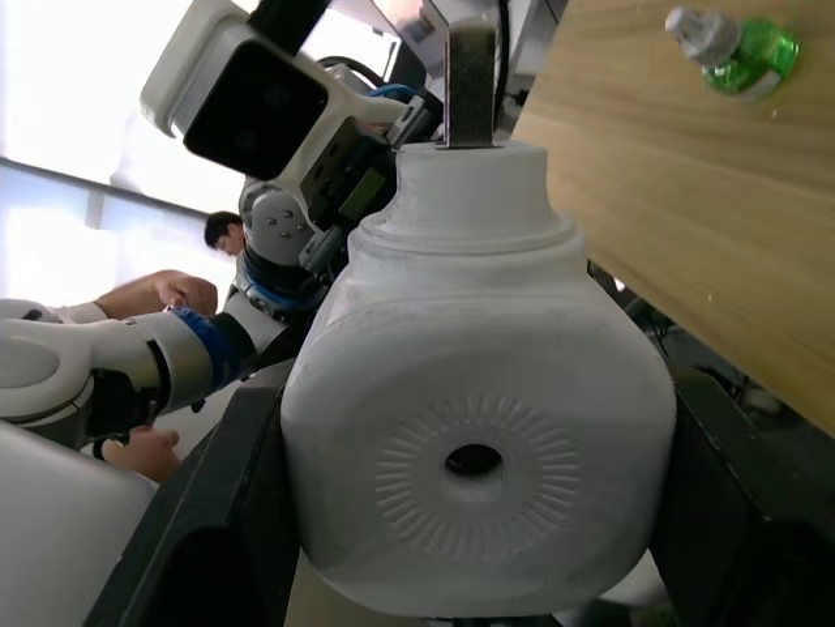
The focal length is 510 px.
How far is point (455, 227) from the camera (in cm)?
7.0
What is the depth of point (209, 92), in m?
0.144
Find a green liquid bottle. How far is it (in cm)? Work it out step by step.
Pixel: (746, 58)
Edge pixels: (682, 49), (793, 64)
Span in the image = sqrt((793 - 682)^2 + (64 - 49)^2) = 112 px
True span: about 6.4 cm
Distance from the camera = focal length * true span / span in the image = 510 * 6.4 / 112 = 29.1 cm
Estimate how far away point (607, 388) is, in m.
0.069
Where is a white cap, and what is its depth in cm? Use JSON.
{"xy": [709, 38], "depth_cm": 28.8}
